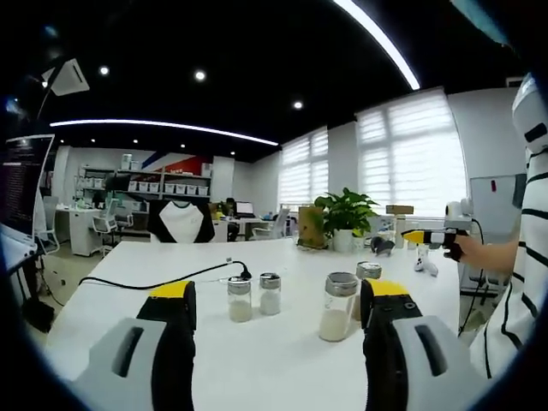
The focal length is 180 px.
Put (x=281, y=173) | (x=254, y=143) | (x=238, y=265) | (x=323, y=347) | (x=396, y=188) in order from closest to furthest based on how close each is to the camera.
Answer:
(x=323, y=347) → (x=238, y=265) → (x=396, y=188) → (x=281, y=173) → (x=254, y=143)

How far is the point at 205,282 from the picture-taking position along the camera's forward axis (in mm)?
459

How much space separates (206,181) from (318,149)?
3240mm

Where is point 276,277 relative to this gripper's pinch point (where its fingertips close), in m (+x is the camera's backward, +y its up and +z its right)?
(-0.222, -0.102, -0.005)

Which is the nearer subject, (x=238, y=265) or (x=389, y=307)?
(x=389, y=307)

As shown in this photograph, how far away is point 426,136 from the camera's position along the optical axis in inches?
65.96

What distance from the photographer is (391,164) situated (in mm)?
2173

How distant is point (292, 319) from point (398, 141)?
266.9cm

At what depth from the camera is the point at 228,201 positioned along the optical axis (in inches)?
175.21

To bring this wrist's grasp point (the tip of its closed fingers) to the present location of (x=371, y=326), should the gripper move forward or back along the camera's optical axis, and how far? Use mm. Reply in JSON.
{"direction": "back", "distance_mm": 59}

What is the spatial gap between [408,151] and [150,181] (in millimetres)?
5759

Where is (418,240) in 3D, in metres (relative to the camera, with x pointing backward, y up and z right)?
(-0.289, -0.077, 0.290)

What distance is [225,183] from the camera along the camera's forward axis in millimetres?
5157

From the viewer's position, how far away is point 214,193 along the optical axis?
16.167ft

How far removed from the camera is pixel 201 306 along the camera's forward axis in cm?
32.7

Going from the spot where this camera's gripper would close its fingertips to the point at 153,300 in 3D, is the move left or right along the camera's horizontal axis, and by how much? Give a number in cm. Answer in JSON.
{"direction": "left", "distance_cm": 6.7}

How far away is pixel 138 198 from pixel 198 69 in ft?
12.237

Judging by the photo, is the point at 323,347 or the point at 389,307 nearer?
the point at 389,307

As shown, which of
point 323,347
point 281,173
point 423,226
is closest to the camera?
point 323,347

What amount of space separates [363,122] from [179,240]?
302.0 centimetres

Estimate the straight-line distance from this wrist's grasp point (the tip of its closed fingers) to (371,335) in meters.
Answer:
0.080

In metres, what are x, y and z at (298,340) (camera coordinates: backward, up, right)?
(-0.245, -0.238, 0.032)

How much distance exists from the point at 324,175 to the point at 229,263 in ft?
10.169

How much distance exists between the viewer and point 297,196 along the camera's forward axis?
3.959 metres

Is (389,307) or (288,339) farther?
(288,339)

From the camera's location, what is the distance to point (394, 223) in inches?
63.66

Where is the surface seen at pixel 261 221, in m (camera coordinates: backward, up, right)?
(-3.178, -0.319, -0.322)
